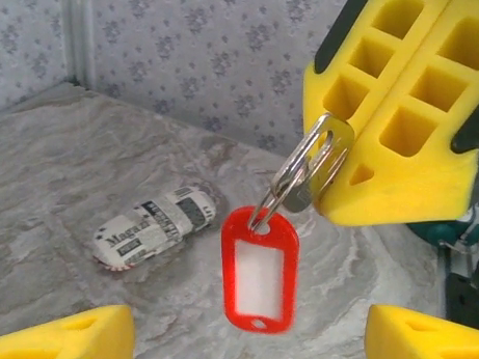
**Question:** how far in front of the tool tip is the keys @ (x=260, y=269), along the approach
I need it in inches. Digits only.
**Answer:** 0.7

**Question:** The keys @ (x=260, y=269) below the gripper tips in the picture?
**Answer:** no

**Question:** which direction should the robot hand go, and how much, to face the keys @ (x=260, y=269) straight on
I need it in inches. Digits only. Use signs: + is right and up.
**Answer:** (+0.1, +0.1)

